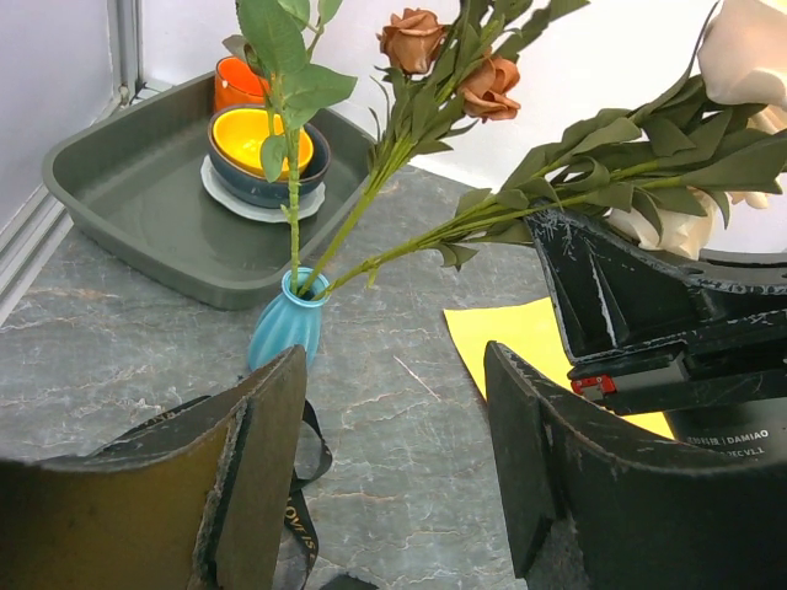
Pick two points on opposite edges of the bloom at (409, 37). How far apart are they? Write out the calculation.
Actual size ≈ 3.6 cm
Edges: (385, 27), (437, 50)
Apparent size = √((437 − 385)² + (50 − 27)²) = 57 px
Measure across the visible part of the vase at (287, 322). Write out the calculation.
Actual size ≈ 5.3 cm
Edges: (259, 316), (320, 329)
Apparent size = √((320 − 259)² + (329 − 316)²) = 62 px
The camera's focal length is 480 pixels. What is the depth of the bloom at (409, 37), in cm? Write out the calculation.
Depth = focal length × actual size ÷ apparent size = 480 × 3.6 ÷ 57 = 30.3 cm
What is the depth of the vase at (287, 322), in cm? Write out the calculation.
Depth = focal length × actual size ÷ apparent size = 480 × 5.3 ÷ 62 = 41.0 cm
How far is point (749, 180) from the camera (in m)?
0.172
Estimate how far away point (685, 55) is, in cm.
66.7
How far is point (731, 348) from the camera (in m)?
0.179
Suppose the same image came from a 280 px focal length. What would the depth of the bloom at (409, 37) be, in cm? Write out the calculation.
Depth = focal length × actual size ÷ apparent size = 280 × 3.6 ÷ 57 = 17.7 cm
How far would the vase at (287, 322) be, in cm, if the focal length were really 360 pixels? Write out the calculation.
Depth = focal length × actual size ÷ apparent size = 360 × 5.3 ÷ 62 = 30.8 cm
